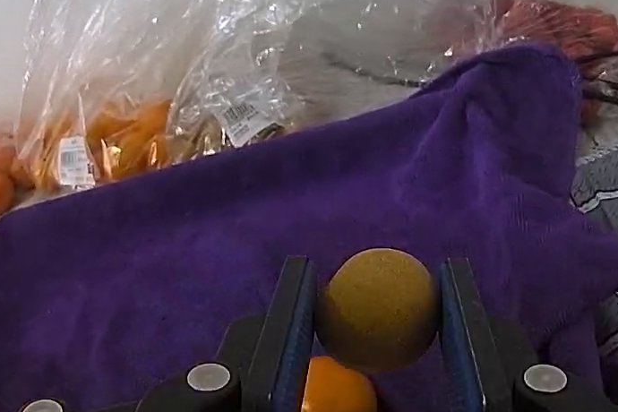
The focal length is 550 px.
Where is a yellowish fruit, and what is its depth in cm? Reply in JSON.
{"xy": [378, 313], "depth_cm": 10.4}
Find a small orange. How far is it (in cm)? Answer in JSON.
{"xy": [339, 399], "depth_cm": 16.5}
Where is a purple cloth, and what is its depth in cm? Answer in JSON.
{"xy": [99, 293], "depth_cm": 27.8}
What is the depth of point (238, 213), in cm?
30.0
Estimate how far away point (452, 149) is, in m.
0.266
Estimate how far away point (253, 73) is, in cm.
32.7
